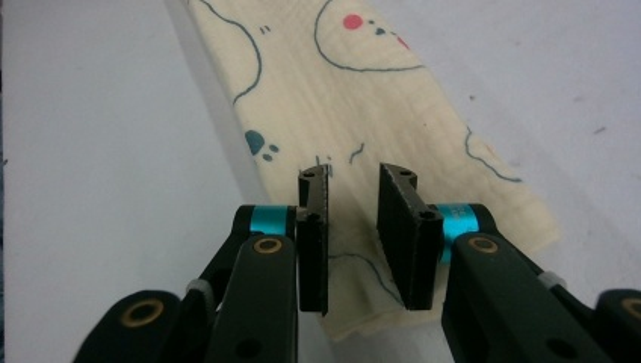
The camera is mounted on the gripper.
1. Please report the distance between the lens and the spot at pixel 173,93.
about 15.9 centimeters
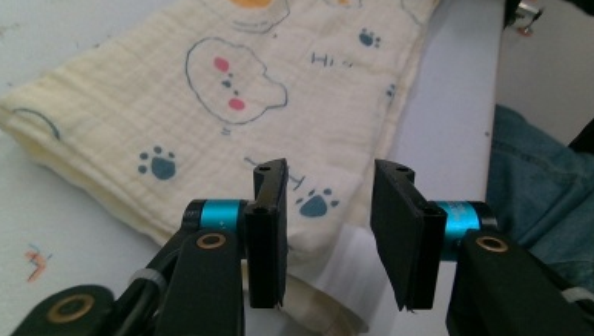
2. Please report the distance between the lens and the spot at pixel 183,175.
about 14.4 centimeters
